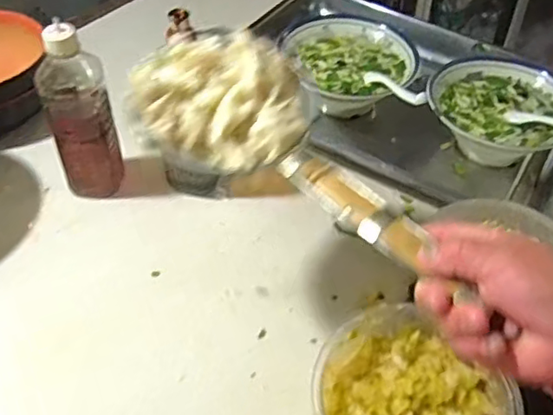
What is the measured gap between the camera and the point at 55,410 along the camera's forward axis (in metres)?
0.566

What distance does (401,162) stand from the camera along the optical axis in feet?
2.631

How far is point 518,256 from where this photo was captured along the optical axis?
34.5 centimetres

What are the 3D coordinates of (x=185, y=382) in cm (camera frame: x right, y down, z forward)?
(-8.6, 16.5, 58.6)

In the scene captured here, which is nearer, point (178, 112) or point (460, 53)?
point (178, 112)

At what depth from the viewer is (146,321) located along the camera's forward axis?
629mm

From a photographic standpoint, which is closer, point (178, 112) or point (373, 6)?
point (178, 112)

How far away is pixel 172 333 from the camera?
62.0 centimetres

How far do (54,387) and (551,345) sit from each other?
44.6 cm

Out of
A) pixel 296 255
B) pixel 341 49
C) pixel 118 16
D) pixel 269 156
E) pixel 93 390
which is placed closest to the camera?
pixel 269 156

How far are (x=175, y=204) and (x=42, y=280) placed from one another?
161 millimetres

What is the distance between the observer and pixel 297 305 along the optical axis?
63.6 centimetres

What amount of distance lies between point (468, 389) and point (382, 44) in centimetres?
53.7

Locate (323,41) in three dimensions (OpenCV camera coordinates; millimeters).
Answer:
(71, -248, 882)

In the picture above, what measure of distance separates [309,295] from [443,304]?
11.57 inches

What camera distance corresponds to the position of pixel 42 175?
0.761m

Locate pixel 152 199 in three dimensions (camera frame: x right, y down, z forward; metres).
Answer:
(-0.145, -0.010, 0.716)

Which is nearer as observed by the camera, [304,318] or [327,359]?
[327,359]

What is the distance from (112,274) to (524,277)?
0.456 metres

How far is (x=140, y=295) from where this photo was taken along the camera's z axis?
64.9cm

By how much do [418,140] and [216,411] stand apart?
0.448m

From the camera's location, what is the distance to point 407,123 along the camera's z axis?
2.701 feet

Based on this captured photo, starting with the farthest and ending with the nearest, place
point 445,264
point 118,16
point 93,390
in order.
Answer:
point 118,16 → point 93,390 → point 445,264
